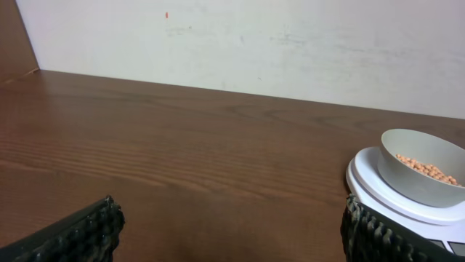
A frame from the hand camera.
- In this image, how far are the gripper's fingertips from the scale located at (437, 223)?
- 307 mm
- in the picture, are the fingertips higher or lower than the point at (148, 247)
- higher
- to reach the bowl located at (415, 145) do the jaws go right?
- yes
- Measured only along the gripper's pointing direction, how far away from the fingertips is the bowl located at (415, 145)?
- 228 mm
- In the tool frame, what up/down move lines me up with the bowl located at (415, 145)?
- down: 96 mm
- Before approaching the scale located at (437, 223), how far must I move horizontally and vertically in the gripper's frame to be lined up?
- right: 238 mm; down: 145 mm
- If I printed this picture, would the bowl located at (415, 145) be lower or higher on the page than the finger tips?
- higher
